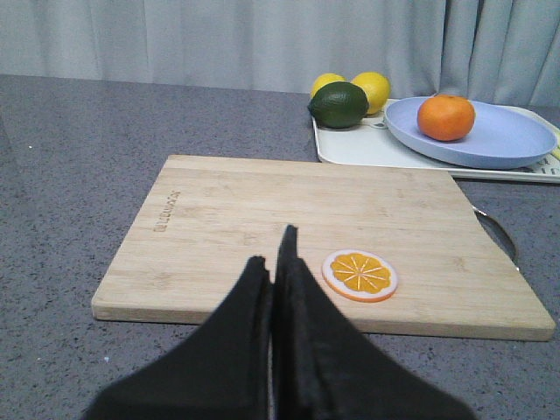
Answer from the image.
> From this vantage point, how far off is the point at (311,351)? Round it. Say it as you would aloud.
seven centimetres
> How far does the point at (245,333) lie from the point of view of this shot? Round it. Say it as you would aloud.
eight centimetres
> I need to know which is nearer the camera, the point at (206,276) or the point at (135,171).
the point at (206,276)
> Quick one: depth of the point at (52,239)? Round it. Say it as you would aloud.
thirty-eight centimetres
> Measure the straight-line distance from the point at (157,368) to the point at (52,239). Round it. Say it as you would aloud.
thirty-six centimetres
